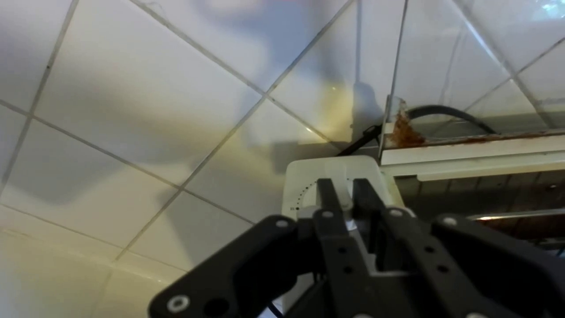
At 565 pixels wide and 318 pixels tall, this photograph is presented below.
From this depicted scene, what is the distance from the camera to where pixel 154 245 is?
32.0 cm

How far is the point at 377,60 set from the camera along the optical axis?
0.20 metres

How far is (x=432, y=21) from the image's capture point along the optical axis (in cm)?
18.4

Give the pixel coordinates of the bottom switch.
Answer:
(341, 192)

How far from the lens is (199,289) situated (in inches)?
3.49

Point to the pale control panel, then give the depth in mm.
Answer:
(364, 166), 207 mm

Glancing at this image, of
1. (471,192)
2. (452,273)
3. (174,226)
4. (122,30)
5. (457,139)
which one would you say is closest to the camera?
(452,273)

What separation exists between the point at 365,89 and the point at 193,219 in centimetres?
18.8

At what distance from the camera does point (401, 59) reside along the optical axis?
7.80 inches

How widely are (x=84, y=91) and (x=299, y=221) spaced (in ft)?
0.56

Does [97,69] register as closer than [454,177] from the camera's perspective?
Yes

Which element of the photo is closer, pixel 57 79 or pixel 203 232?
pixel 57 79

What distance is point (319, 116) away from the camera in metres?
0.23

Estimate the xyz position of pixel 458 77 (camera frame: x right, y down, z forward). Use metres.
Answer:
(0.111, -0.053, 0.206)

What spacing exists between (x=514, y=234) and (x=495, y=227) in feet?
0.09

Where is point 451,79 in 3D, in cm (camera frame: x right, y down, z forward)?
(10.7, -5.2, 20.7)

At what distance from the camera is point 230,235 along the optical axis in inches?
12.22

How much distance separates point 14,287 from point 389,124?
337 millimetres

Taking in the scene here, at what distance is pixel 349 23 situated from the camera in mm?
184
